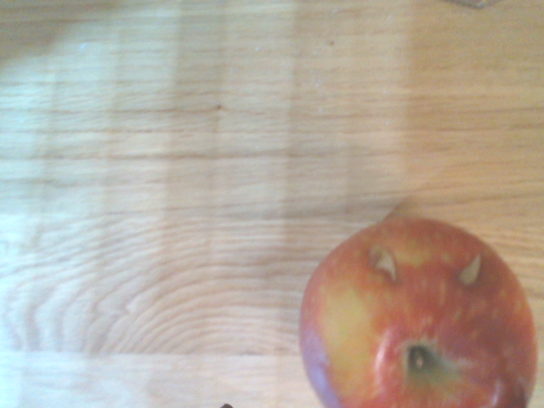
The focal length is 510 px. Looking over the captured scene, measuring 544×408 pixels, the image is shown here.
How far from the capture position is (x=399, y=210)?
240 millimetres

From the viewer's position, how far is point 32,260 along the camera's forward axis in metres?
0.241

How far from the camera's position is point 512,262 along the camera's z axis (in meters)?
0.236

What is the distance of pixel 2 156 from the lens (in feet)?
0.795

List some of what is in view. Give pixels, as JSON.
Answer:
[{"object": "apple", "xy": [421, 314]}]
